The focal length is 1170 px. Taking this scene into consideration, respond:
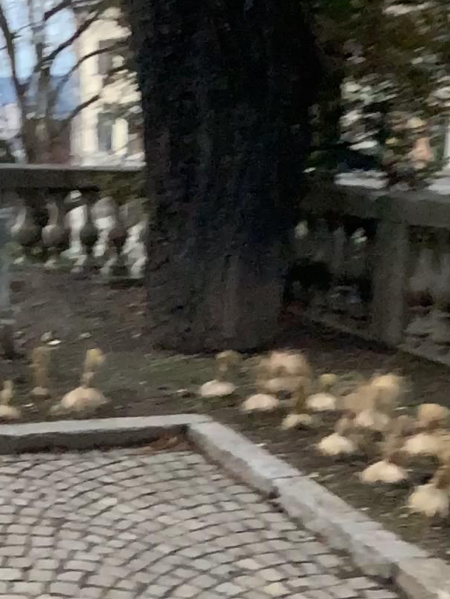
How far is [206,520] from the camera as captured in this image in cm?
429

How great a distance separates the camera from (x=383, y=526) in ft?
13.6

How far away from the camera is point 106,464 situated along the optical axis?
16.0 feet

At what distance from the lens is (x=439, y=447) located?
4472 millimetres

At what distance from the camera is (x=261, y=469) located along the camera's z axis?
15.5 ft
